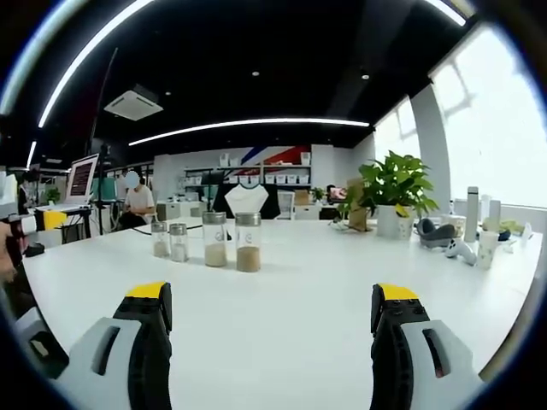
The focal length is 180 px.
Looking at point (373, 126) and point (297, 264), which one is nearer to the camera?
point (297, 264)

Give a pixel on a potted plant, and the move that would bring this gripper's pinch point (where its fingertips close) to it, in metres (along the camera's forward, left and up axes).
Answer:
(391, 195), offset (0.456, -0.450, 0.092)

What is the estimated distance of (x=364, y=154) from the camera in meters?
4.11

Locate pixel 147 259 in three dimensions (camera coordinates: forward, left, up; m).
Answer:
(0.363, 0.313, -0.138)

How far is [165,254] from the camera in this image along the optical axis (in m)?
0.40

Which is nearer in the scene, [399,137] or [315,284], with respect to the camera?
[315,284]

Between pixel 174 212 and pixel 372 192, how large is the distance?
3416mm

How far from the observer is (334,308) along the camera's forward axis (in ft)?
0.71

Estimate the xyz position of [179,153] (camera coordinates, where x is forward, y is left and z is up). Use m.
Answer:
(5.236, 3.049, 1.696)

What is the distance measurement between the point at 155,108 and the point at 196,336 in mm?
3551

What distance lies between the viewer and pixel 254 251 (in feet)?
1.18

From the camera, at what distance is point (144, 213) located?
194.2cm

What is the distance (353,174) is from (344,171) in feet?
0.94

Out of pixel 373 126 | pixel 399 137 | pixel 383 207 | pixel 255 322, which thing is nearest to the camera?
pixel 255 322

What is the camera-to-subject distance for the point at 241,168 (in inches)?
208.28

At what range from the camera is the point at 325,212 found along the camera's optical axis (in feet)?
10.68

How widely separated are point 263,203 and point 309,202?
78.13 inches

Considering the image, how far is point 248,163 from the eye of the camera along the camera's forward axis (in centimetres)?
526.7
